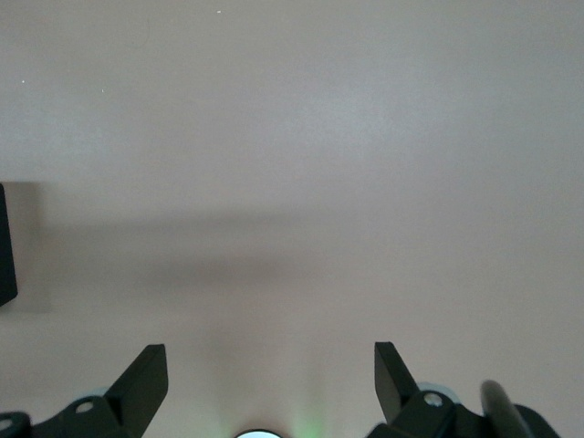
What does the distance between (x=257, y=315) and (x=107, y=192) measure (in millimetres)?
359

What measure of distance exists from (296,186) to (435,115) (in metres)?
0.27

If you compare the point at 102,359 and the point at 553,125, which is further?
the point at 102,359

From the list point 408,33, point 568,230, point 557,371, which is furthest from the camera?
point 557,371

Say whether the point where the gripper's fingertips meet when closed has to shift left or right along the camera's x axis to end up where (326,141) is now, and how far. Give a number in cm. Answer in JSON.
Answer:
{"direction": "right", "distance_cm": 6.6}

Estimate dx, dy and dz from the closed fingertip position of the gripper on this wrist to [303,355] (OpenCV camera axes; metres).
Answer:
(0.028, 0.202, 0.519)

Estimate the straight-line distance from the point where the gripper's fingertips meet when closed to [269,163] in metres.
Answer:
0.49

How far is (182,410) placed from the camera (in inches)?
28.04

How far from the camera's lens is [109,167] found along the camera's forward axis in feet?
2.07

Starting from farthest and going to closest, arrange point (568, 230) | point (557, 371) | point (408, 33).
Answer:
point (557, 371) → point (568, 230) → point (408, 33)

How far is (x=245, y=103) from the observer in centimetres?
60.5

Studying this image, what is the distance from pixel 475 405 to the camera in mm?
690

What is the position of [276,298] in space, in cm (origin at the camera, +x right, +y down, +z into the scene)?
(-3.3, 14.7, 66.5)

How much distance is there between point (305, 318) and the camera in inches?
26.38

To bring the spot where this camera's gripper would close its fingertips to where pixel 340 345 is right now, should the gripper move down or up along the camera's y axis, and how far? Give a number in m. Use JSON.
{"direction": "down", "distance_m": 0.181}

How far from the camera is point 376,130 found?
1.989 ft

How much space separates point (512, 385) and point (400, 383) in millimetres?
737

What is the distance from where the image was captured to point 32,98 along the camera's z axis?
614mm

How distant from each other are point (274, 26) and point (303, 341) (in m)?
0.57

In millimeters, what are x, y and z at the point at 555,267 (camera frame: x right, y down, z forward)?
(476, 87, 638)

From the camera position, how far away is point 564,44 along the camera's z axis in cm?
57.3

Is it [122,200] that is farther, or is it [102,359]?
[102,359]

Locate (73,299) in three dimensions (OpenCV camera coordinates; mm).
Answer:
(-428, 154, 678)

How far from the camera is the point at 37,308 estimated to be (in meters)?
0.68

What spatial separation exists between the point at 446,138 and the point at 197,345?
0.60 meters

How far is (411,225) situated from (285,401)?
42.4 centimetres

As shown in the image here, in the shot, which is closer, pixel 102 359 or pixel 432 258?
pixel 432 258
